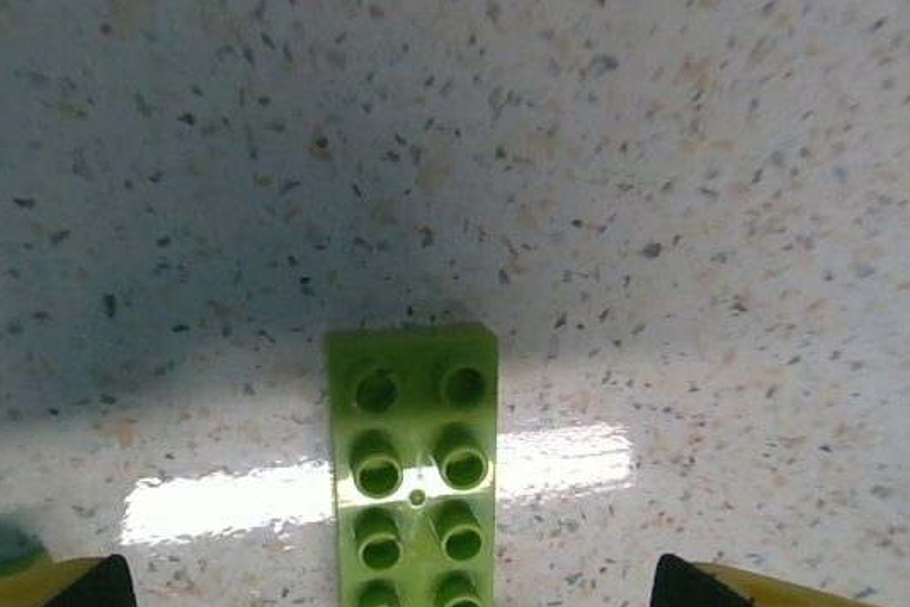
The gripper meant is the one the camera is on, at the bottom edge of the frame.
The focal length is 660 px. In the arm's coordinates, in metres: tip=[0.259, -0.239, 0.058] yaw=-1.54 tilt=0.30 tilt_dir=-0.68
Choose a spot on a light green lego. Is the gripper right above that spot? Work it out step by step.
Light green lego: at (414, 480)
Spot straight below the gripper: (360, 495)
Gap right in the picture: about 0.011 m
Gap up in the picture: about 0.001 m
Picture right, in the arm's axes = (cos(yaw), sin(yaw)) = (cos(-1.54), sin(-1.54)) = (0.031, -1.000)
Picture up, in the arm's axes = (-sin(yaw), cos(yaw)) = (1.000, 0.031)
Move = gap right * picture right + gap up * picture up = 0.011 * (0.031, -1.000) + 0.001 * (1.000, 0.031) = (0.001, -0.011) m
Target = tip + move = (0.259, -0.239) + (0.001, -0.011) = (0.260, -0.250) m
Length of the move = sqrt(0.001^2 + (-0.011)^2) = 0.011 m
Lined up (within 0.02 m)? 0.011 < 0.02, so yes
